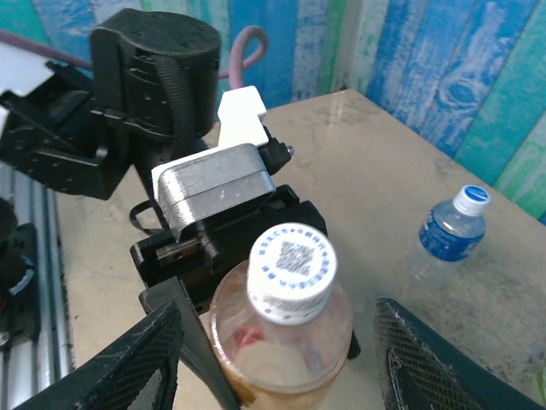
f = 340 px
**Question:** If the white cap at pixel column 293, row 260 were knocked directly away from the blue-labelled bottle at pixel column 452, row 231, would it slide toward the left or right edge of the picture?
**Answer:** Left.

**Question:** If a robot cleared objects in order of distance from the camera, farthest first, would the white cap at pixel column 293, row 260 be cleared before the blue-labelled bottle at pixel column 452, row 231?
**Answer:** No.

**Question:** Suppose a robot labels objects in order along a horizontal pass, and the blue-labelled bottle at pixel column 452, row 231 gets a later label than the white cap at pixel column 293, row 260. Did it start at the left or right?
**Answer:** Left.

